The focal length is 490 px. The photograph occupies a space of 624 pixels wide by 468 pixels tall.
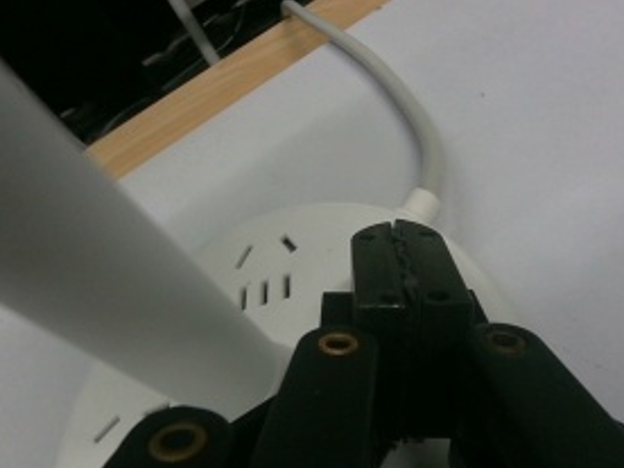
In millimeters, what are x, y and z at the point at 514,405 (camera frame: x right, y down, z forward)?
(25, 21, 57)

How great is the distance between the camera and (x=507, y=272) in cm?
13.8

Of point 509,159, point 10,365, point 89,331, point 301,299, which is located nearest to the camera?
point 89,331

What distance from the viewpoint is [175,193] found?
0.764 ft

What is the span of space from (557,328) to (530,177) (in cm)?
5.4

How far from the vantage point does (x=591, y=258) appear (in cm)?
13.0

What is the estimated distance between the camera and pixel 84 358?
7.52 inches

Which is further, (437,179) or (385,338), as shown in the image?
(437,179)

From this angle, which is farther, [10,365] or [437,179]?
[10,365]

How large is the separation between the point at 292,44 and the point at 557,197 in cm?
20.3

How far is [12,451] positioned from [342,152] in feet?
0.54

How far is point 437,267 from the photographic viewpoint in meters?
0.09

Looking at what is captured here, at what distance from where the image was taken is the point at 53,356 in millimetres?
199

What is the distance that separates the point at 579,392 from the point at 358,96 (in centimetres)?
18.1

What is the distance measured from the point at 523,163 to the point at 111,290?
0.448ft

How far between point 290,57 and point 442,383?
24.8cm

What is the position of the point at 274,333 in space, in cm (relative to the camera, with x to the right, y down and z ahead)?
(-0.8, 2.1, 10.4)

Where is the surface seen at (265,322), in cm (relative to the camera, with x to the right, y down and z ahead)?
(-1.1, 2.1, 12.0)

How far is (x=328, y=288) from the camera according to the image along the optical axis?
0.11 metres

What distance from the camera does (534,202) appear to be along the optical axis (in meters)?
0.15

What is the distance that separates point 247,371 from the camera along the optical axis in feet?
0.28

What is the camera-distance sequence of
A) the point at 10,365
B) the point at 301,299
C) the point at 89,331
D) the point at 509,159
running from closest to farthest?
1. the point at 89,331
2. the point at 301,299
3. the point at 509,159
4. the point at 10,365

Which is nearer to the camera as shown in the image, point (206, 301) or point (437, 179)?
point (206, 301)
